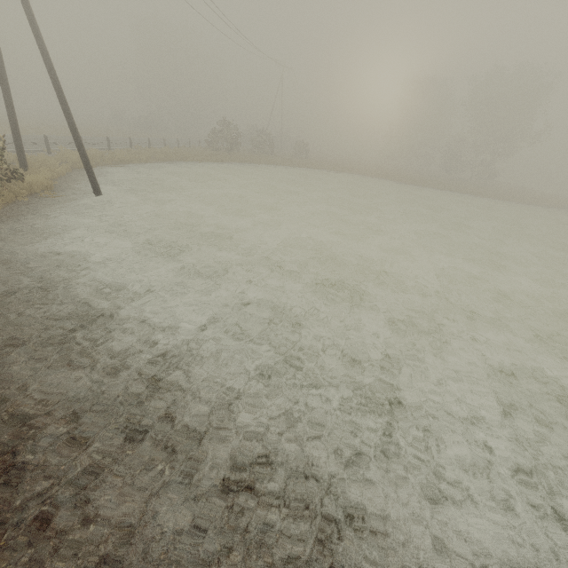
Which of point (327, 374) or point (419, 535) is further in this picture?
point (327, 374)

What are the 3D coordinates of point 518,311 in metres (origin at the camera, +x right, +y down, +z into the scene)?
(6.77, 0.81, 8.19)

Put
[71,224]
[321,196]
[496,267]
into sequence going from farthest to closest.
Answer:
[321,196] → [496,267] → [71,224]

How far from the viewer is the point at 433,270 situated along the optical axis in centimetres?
1018

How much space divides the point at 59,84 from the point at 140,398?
41.2 ft

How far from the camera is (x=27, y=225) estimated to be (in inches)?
321

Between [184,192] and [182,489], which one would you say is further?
[184,192]

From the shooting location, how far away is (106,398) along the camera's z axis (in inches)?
146

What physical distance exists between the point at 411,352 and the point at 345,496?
3.31 metres

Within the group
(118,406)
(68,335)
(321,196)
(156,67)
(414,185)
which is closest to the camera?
(118,406)

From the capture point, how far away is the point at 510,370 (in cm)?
568

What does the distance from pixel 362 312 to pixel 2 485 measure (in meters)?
6.23

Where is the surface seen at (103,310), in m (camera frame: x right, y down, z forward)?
(-3.38, 0.49, 5.31)

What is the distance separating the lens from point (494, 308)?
816 cm

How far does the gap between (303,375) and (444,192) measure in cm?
3321

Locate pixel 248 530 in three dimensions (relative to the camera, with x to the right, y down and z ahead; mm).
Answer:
(-334, 2348, 2707)

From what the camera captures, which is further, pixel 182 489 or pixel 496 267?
pixel 496 267

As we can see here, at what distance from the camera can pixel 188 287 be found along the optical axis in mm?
6535

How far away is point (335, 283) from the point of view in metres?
7.98

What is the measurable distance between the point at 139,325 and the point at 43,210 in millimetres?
7583
